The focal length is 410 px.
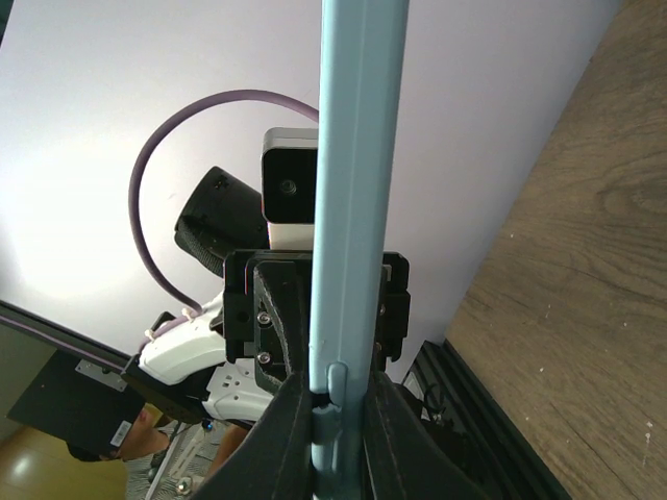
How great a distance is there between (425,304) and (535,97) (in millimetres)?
429

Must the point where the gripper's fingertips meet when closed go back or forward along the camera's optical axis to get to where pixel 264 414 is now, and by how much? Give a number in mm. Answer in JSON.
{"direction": "back", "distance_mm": 23}

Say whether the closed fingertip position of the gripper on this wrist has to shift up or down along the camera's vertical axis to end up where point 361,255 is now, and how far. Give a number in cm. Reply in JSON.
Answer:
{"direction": "up", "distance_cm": 3.3}

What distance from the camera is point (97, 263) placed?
0.78 meters

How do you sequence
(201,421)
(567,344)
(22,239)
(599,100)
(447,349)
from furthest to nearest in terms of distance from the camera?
(22,239) → (447,349) → (599,100) → (201,421) → (567,344)

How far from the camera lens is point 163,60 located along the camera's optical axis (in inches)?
27.85

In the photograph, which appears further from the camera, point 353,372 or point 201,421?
point 201,421

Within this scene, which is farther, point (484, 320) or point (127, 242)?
point (127, 242)

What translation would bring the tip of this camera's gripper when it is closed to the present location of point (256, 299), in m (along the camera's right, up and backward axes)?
(-0.038, 0.010, -0.103)

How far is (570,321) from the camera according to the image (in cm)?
43.9

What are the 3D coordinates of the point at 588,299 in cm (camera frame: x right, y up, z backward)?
(27.3, -5.3, -42.7)

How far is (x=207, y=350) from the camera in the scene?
422mm

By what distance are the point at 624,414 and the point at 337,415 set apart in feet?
1.20

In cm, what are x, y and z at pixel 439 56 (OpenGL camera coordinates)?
(19.1, 34.3, -71.6)

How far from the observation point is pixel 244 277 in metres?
0.22

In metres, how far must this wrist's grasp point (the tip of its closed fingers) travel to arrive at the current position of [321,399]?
0.02

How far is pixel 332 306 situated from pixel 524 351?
1.626 ft

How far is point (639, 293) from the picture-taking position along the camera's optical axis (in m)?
0.37

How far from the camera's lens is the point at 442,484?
2.04 inches

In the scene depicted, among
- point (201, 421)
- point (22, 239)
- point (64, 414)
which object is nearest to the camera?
point (201, 421)

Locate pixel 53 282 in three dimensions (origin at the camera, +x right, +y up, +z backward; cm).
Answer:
(-54.1, -6.4, -78.3)

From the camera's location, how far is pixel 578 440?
1.189 feet

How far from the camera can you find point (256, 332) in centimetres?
20.6

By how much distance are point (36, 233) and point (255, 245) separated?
2.307ft

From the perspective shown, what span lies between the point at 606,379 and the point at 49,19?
37.62 inches

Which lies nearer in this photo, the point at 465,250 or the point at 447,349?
the point at 447,349

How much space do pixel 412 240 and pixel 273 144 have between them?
0.61m
